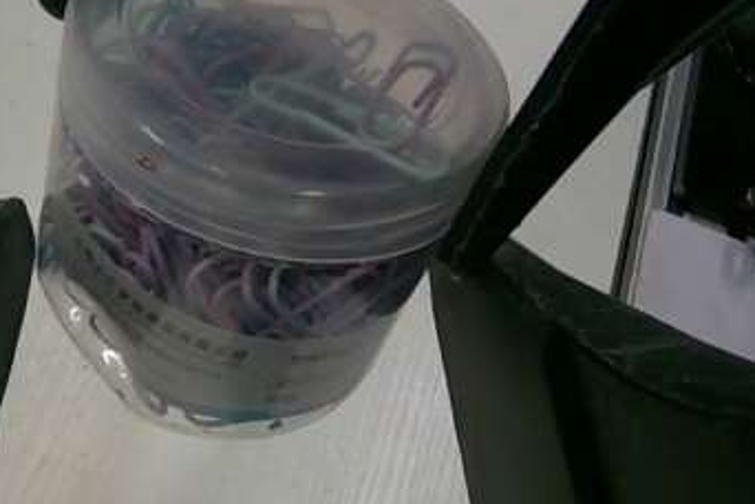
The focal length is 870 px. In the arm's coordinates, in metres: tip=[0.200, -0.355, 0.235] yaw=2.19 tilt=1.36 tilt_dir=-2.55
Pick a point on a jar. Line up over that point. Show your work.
Jar: pixel (281, 116)
Going straight down, the gripper lands at: (226, 222)
Gap right in the picture ≈ 0.004 m
Gap up in the picture ≈ -0.003 m
Picture right, in the arm's axes = (cos(yaw), sin(yaw)) = (cos(2.19), sin(2.19)) = (-0.580, 0.814)
Picture up, in the arm's axes = (-sin(yaw), cos(yaw)) = (-0.814, -0.580)
Move = gap right × picture right + gap up × picture up = 0.004 × (-0.580, 0.814) + (-0.003) × (-0.814, -0.580) = (0.000, 0.005) m
New position = tip + move = (0.200, -0.355) + (0.000, 0.005) = (0.200, -0.350) m
Distance to move = √(0.000² + 0.005²) = 0.005 m
Lined up already (within 0.02 m)? 0.005 < 0.02, so yes
